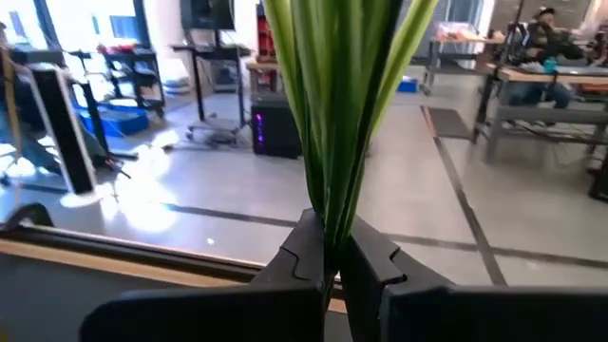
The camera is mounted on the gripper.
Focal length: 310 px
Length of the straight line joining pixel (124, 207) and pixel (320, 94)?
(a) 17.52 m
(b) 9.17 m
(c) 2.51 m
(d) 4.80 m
c

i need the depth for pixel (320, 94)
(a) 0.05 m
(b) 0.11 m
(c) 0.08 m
c

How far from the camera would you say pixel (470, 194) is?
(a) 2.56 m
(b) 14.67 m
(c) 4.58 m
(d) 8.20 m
a

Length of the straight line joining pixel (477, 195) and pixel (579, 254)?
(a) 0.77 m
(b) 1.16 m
a

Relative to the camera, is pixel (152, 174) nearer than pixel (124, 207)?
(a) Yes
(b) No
b

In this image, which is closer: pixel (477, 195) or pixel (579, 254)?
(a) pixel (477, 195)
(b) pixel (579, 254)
b

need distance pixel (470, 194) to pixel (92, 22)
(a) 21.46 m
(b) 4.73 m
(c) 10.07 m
b

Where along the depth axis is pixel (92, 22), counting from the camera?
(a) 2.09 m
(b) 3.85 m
b

